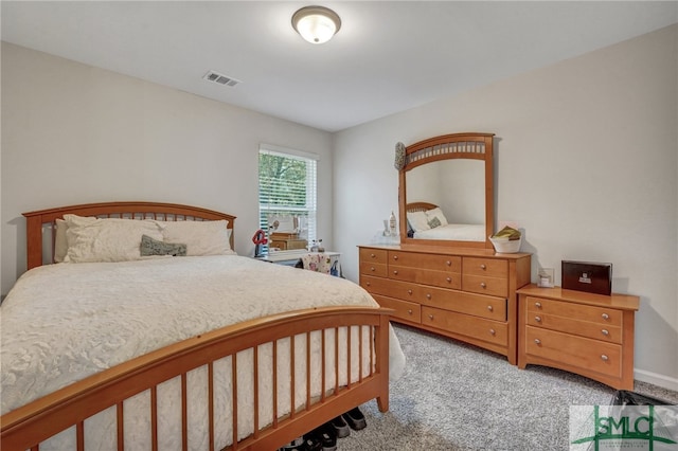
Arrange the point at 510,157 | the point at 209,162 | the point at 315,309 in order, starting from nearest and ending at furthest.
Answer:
the point at 315,309 → the point at 510,157 → the point at 209,162

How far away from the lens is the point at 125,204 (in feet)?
8.74

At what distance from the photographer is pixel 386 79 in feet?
9.06

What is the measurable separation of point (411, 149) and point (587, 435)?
272 cm

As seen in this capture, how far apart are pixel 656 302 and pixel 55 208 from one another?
4.48 meters

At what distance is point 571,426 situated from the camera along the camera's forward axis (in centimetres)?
161

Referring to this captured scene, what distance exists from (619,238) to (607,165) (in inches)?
21.5

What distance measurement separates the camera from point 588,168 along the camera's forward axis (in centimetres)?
232

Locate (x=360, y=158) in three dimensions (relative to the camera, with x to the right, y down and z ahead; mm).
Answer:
(289, -897, 4008)

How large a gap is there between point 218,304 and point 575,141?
2.80 m

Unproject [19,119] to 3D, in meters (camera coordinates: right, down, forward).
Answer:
(-2.40, -0.80, 2.26)

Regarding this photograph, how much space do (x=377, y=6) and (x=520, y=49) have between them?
1217 millimetres

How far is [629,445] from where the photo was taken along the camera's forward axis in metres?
1.20

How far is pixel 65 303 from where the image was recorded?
1.09 m

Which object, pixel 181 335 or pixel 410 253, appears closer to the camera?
pixel 181 335

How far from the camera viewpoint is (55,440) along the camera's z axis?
31.9 inches

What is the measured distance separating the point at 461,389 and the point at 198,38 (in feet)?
9.87

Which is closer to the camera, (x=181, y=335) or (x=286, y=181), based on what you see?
(x=181, y=335)

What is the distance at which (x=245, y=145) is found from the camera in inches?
138

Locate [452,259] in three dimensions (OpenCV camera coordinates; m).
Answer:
(1.00, 0.30, 2.63)

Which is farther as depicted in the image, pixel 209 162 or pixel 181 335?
pixel 209 162

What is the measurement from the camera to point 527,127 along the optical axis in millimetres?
2629

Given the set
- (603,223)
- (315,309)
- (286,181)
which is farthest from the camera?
(286,181)
